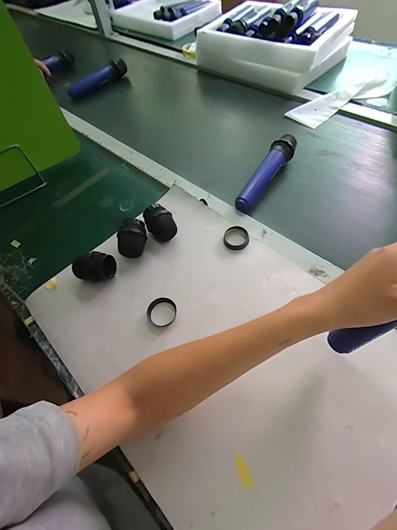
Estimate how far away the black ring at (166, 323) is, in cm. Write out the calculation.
Edge pixels: (161, 297), (161, 328)
Actual size ≈ 4.6 cm
Apparent size = 328 - 297 = 31 px
Focal length ≈ 260 px
Depth = focal length × actual size / apparent size = 260 × 4.6 / 31 = 38.6 cm
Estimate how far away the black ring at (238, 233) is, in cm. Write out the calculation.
Edge pixels: (223, 238), (249, 238)
Actual size ≈ 4.5 cm
Apparent size = 249 - 223 = 26 px
Depth = focal length × actual size / apparent size = 260 × 4.5 / 26 = 45.0 cm
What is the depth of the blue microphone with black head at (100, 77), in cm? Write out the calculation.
Edge pixels: (68, 95), (126, 64)
Actual size ≈ 19.6 cm
Apparent size = √((126 - 68)² + (95 - 64)²) = 66 px
Depth = focal length × actual size / apparent size = 260 × 19.6 / 66 = 77.2 cm
